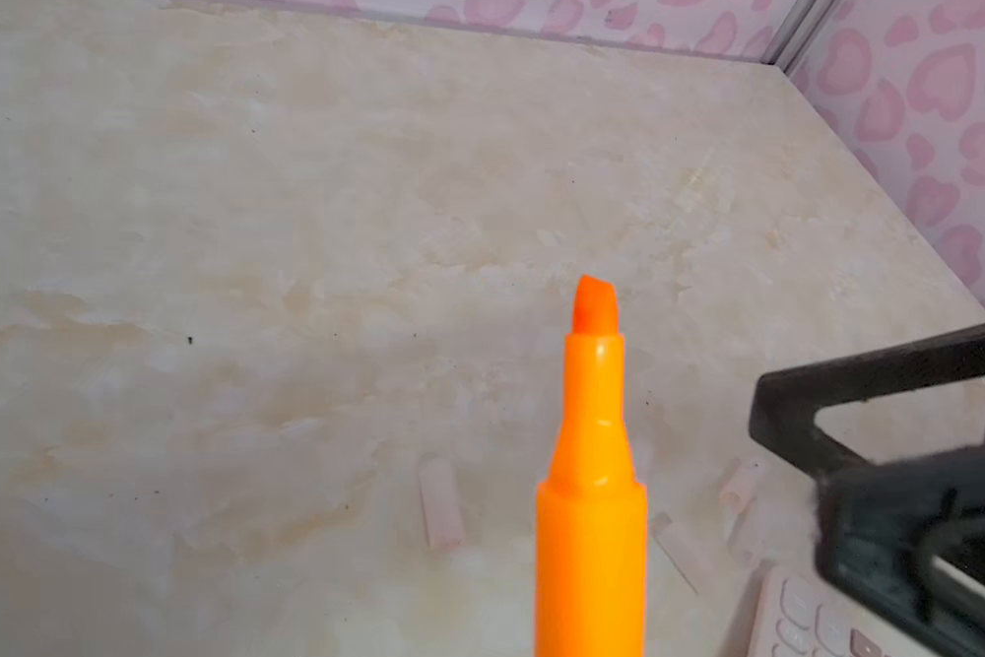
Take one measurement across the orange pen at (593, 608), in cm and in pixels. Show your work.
Actual size ≈ 1.4 cm
Edge pixels: (536, 607), (645, 609)
Size in pixels = √((645 − 536)² + (609 − 607)²) = 109 px
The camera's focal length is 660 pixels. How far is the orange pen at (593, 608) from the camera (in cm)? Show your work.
Distance = focal length × actual size ÷ size in pixels = 660 × 1.4 ÷ 109 = 8.5 cm
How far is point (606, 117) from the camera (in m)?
0.567
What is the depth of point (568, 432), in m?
0.088
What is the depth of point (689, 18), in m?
0.720
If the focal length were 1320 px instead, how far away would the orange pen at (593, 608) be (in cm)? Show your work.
Distance = focal length × actual size ÷ size in pixels = 1320 × 1.4 ÷ 109 = 17.0 cm
